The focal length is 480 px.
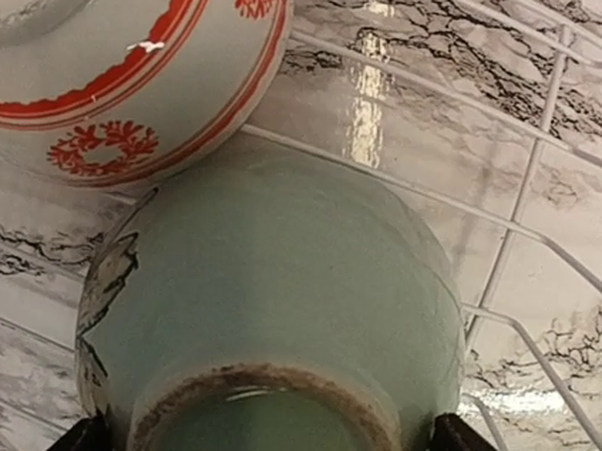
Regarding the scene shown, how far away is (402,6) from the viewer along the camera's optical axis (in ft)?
0.514

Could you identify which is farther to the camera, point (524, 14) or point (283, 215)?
point (524, 14)

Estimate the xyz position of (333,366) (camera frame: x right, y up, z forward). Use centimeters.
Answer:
(0.6, -2.5, 8.3)

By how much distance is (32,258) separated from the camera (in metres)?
0.162

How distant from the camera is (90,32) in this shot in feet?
0.271

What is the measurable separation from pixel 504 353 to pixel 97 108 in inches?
6.61

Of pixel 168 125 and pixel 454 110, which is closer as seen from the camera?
pixel 168 125

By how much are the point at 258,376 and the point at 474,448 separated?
0.043m

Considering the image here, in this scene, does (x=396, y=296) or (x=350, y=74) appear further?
(x=350, y=74)

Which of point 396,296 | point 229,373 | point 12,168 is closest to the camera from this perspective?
point 229,373

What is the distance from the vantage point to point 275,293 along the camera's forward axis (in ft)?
0.295

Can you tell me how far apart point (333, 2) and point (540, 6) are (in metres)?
0.083

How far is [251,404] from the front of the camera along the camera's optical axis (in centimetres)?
8.1

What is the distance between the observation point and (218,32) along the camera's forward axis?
97 millimetres

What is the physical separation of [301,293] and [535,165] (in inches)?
4.83

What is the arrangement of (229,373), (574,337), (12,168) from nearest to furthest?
1. (229,373)
2. (12,168)
3. (574,337)

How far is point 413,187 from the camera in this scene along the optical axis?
166mm

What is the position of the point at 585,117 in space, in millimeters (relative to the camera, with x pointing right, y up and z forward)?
(114, 41, 166)

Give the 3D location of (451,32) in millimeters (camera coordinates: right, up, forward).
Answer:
(56, 69, 159)

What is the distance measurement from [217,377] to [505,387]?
147mm

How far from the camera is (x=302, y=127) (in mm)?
161

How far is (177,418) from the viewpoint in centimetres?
7.9

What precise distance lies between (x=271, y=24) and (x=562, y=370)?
17.8cm
